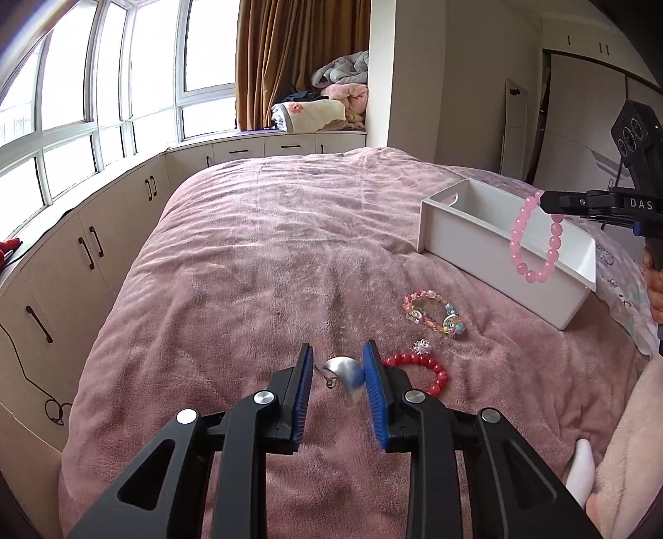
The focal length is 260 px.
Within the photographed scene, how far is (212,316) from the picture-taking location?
27.1cm

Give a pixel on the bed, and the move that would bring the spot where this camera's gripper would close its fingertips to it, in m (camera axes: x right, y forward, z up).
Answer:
(290, 249), offset (-0.066, 0.251, 0.091)

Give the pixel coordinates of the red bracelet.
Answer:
(432, 366)

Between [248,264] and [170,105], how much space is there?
2345mm

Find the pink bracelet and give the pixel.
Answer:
(535, 241)

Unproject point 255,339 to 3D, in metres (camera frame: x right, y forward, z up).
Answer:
(-0.082, 0.255, -0.056)

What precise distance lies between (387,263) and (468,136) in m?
1.92

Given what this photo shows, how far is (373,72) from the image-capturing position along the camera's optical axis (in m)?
1.28

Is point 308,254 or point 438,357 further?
point 308,254

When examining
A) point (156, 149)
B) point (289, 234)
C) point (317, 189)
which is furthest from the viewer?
point (156, 149)

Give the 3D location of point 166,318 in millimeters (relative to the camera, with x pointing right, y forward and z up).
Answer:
(-198, 253, -38)

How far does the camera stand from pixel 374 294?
12.70 inches

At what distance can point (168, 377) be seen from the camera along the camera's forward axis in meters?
0.20

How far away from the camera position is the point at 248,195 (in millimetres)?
544

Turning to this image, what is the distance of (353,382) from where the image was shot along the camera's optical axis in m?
0.11

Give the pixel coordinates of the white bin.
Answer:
[489,245]

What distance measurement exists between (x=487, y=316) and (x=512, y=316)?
0.154 feet

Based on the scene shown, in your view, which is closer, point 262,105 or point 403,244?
point 403,244

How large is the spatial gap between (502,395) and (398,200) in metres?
0.47

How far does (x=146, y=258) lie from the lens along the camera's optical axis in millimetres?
362

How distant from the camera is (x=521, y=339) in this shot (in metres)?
0.27

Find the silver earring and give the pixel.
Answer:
[346,375]
